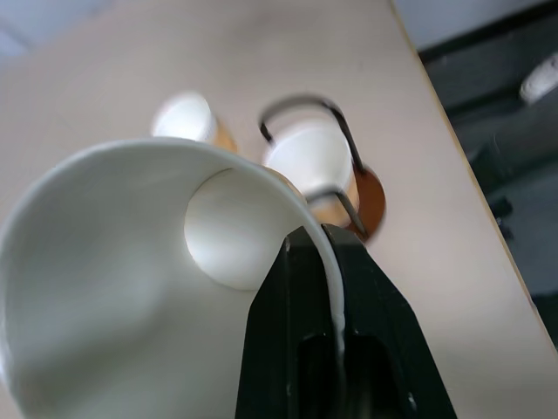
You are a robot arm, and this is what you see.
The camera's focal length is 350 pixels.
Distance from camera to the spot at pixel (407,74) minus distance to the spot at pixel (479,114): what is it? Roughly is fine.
Around -59 cm

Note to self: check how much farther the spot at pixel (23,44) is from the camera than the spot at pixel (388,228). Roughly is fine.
Around 49 cm

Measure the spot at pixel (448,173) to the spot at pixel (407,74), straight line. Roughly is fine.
Around 13 cm

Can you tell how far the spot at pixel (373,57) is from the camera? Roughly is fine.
Around 40 cm

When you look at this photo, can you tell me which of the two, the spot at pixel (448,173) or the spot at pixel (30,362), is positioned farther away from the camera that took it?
The spot at pixel (448,173)

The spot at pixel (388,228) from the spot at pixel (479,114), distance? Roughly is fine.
Around 84 cm

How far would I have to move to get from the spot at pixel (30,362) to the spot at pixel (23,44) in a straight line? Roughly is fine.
Around 103 cm

